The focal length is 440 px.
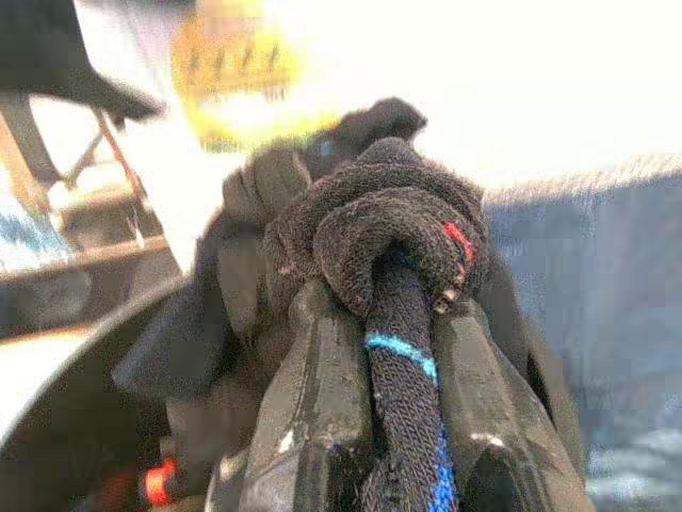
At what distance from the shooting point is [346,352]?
65 mm

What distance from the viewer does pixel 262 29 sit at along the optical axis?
20.0 centimetres

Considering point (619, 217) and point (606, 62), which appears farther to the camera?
point (619, 217)

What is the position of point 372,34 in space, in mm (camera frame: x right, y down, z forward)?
(13, -103, 203)

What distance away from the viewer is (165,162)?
0.821 feet

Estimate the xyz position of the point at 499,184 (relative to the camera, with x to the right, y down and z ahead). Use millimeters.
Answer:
(96, -44, 271)

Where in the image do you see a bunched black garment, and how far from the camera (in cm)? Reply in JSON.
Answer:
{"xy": [394, 228], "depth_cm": 7.1}

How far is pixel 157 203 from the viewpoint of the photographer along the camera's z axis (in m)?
0.273

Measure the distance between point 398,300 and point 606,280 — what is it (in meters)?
0.330

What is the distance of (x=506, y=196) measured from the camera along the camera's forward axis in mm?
279

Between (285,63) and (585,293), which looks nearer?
(285,63)

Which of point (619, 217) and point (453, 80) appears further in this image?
point (619, 217)

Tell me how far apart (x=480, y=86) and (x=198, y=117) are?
0.482 ft

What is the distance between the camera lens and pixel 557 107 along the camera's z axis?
23.8 centimetres

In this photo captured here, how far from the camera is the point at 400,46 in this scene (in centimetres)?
20.7

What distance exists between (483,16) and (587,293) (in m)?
0.234

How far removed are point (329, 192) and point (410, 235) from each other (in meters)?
0.019

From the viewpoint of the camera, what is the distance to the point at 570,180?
0.912ft
